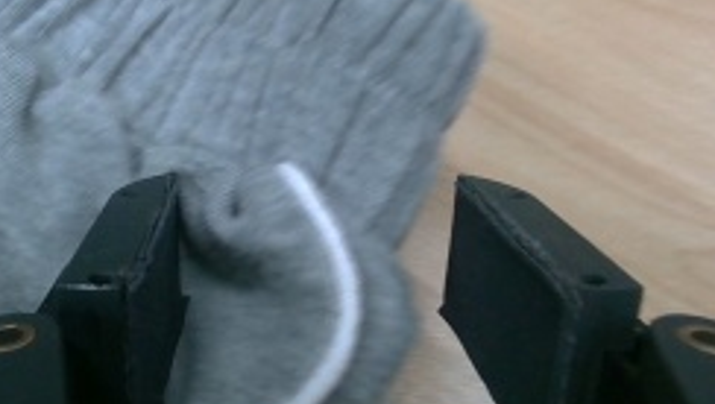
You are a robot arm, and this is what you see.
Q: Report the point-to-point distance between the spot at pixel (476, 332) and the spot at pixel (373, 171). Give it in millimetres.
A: Approx. 29 millimeters
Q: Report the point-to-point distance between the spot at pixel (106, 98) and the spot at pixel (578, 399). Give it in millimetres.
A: Approx. 86 millimeters
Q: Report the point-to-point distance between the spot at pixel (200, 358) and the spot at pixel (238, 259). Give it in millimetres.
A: Approx. 16 millimeters
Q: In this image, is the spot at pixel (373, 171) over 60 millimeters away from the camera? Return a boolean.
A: True
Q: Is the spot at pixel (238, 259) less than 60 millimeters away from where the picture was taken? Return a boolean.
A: False
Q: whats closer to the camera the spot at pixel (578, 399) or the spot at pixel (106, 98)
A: The spot at pixel (578, 399)
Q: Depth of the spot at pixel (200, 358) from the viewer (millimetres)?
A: Approx. 92 millimeters
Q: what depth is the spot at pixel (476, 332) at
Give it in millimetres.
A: Approx. 93 millimeters
